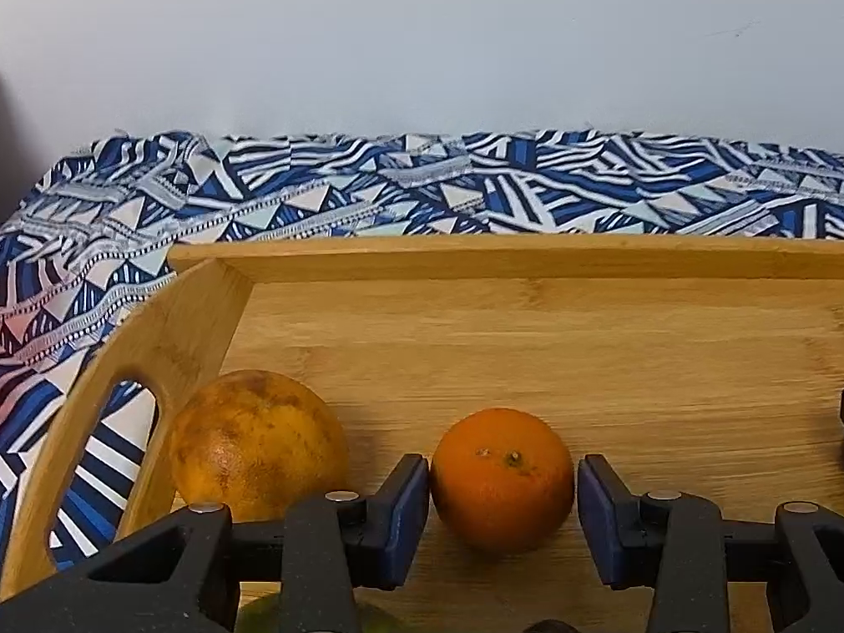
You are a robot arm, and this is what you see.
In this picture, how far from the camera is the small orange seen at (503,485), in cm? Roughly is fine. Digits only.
14

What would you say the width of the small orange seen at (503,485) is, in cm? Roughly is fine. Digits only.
4

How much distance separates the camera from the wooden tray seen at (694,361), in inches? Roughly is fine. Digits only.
9

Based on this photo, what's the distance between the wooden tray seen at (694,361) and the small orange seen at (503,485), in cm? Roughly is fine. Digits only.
13

